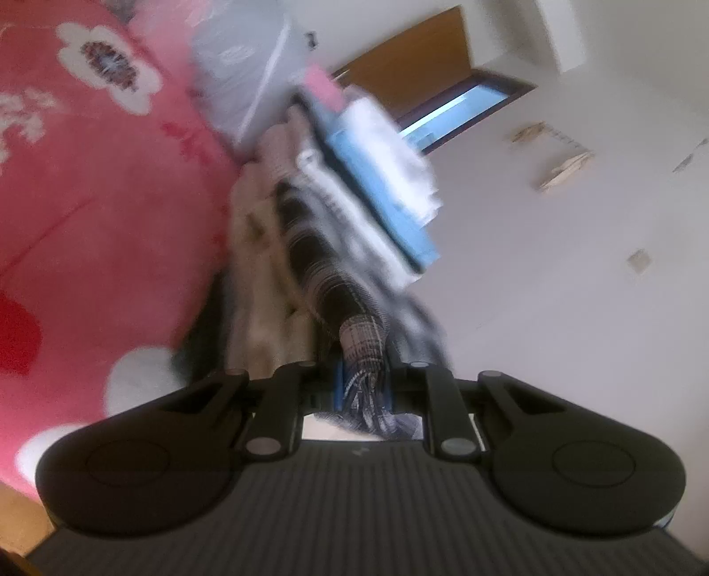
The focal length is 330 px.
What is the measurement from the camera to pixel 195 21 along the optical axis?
1.336ft

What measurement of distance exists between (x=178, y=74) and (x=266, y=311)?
1.899ft

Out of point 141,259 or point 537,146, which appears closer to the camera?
point 141,259

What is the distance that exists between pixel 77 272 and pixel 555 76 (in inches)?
104.16

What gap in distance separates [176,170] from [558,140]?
178.4 cm

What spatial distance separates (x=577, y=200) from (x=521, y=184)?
0.309 metres

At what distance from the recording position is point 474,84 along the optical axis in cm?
250.6

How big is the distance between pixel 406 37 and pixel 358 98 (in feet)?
7.386

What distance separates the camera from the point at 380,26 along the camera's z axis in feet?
6.922

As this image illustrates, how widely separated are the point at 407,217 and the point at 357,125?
0.137 m

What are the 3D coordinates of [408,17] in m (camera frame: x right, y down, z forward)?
(0.393, -2.030, 2.083)

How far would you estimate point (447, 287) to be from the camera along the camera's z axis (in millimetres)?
1392

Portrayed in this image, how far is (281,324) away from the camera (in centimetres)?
19.2

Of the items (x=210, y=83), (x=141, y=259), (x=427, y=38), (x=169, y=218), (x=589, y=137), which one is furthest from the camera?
(x=427, y=38)

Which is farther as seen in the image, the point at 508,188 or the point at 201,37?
the point at 508,188

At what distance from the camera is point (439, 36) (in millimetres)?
2029

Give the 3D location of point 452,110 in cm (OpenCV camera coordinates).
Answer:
(76.5, -133.9, 247.0)

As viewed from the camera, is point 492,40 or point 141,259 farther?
point 492,40

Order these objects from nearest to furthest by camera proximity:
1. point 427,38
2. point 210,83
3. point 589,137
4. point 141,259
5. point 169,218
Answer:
point 141,259 → point 169,218 → point 210,83 → point 589,137 → point 427,38

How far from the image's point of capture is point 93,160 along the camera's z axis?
248mm

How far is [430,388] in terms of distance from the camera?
3.19 inches

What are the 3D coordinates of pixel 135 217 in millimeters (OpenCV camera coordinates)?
(-224, -55, 279)

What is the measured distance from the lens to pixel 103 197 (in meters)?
0.243
